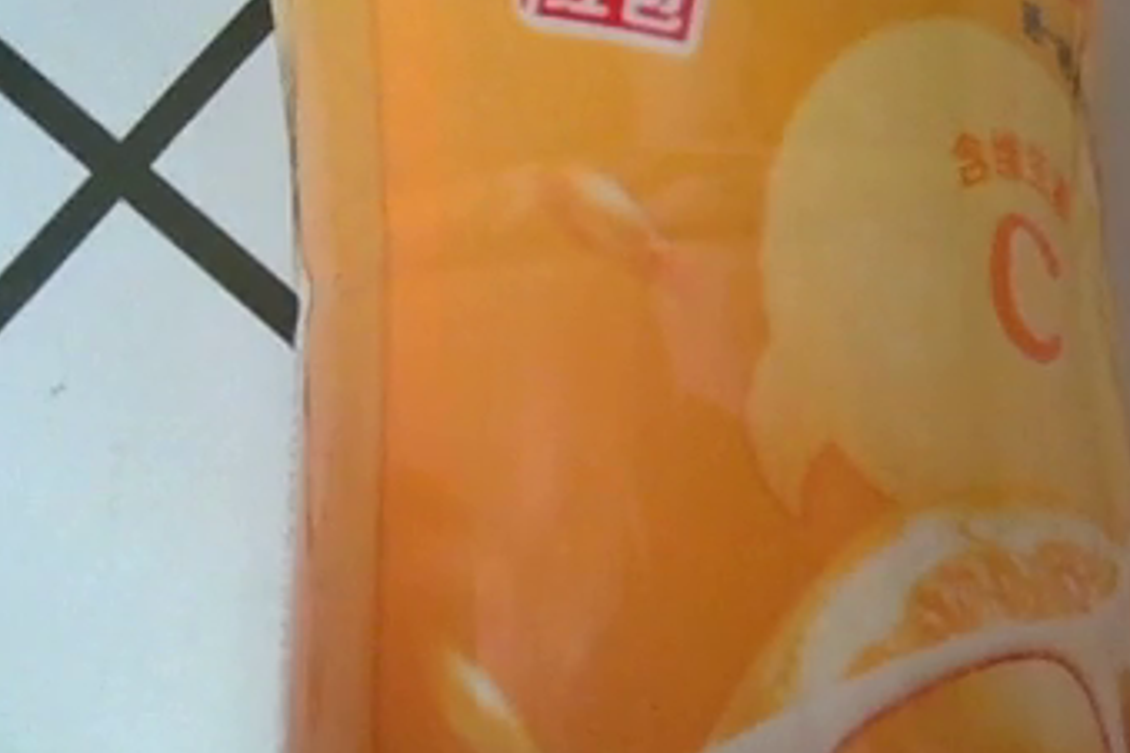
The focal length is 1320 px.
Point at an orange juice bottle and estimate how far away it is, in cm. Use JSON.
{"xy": [698, 394], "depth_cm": 6.1}
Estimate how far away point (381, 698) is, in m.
0.06
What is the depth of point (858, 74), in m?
0.07
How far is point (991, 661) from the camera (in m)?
0.06
